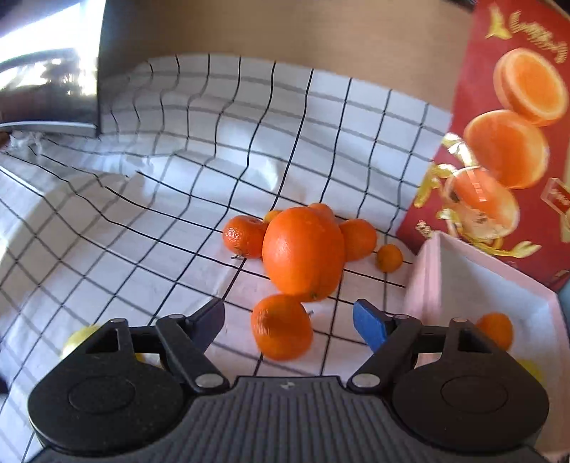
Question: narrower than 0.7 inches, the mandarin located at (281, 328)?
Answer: nope

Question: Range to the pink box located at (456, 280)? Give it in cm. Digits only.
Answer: 23

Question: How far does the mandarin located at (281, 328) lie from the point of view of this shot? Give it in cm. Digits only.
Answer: 17

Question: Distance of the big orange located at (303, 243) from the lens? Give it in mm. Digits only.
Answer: 197

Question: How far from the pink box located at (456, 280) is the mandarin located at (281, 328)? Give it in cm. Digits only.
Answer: 19

